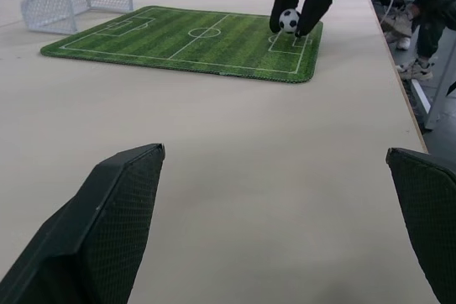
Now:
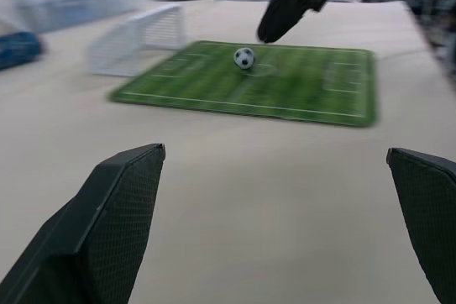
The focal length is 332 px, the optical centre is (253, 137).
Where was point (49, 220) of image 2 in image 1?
on the gripper
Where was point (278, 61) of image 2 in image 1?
[225, 26]
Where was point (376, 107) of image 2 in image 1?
[313, 66]
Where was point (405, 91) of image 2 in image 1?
[344, 55]
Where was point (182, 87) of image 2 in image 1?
[122, 45]
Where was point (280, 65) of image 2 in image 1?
[227, 29]
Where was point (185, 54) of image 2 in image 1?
[133, 17]
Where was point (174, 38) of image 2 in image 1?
[124, 1]
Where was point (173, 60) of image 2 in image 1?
[120, 21]
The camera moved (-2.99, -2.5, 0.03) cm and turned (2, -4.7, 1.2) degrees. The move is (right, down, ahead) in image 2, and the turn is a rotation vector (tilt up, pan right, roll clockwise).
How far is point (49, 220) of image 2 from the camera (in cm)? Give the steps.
Same point in image 1: it moves with the camera, so can't triangulate
Depth ≈ 6.1 cm
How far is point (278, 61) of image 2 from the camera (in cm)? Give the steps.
Same point in image 1: (225, 26)
Lens distortion: small
Without the rotation = (225, 26) rotated by (-2, 4.7, -1.2) degrees = (250, 39)
Shift in x = 250 - 278 = -28 px
Pixels from centre = 250 - 253 = -3 px
Depth = (focal length * move right - pixels from centre * move ahead) / shift = (332 * (-2.99) - (-3) * 0.03) / (-28) = (-992.68 - (-0.09)) / (-28) = -992.59 / (-28) = 35.4 cm
